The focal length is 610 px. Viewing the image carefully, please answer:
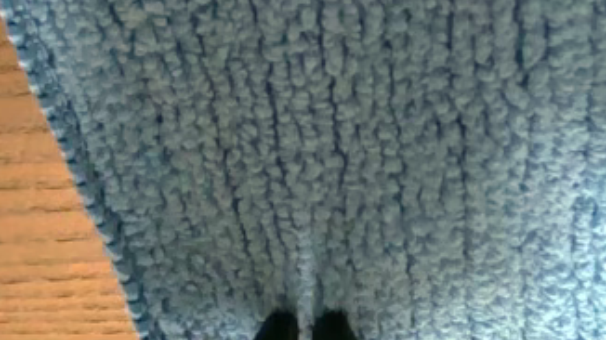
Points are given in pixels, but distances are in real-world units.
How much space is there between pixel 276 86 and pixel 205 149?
1.3cm

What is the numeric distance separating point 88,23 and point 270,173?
29 millimetres

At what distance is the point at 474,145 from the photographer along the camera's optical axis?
0.076 metres

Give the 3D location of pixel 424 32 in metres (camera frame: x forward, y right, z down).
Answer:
(0.067, 0.014, -0.016)

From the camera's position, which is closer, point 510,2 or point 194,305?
point 510,2

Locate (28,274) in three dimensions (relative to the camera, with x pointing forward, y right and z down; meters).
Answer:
(0.095, -0.043, 0.016)

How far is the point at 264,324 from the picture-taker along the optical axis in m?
0.089

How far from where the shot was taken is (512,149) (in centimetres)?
7.6

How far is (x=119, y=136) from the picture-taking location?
7.8cm

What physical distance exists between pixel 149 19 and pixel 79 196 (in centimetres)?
3.1

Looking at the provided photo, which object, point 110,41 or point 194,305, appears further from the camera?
point 194,305

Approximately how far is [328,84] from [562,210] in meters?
0.036

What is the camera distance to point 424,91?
0.072 meters

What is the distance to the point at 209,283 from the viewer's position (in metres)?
0.089

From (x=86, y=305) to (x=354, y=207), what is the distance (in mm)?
48

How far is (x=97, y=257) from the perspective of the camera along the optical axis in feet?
0.302

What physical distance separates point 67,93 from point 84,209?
17 millimetres

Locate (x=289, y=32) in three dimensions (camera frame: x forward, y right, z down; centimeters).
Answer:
(6.9, -0.2, -1.6)

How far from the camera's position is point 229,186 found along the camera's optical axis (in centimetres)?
8.0

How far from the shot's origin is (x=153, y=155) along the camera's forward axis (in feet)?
0.257

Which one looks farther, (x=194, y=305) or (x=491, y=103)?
(x=194, y=305)
